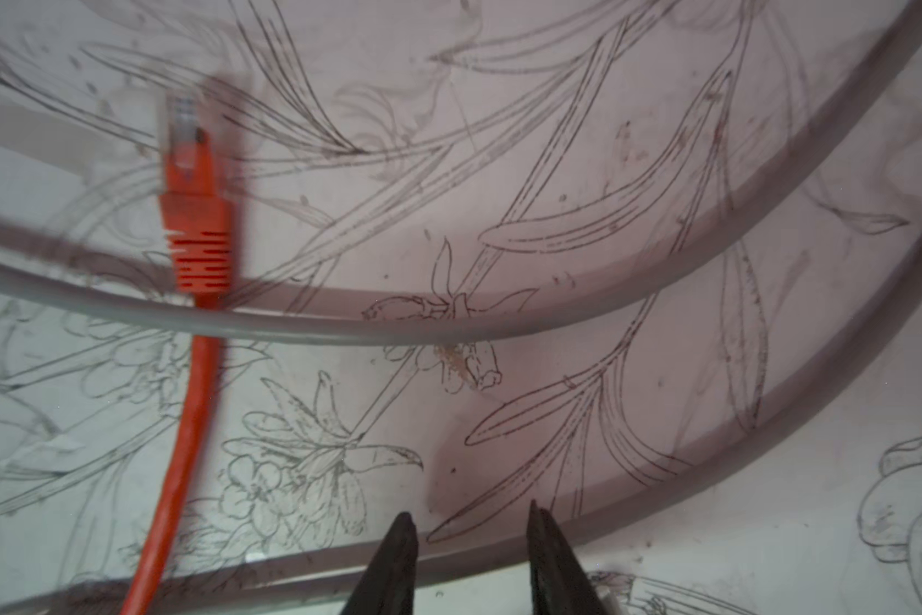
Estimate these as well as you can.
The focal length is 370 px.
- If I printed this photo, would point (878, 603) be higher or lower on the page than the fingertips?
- lower
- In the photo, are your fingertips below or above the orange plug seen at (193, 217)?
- below
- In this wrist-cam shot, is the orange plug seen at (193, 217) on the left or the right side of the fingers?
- left
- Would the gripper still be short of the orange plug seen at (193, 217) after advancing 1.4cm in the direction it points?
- yes
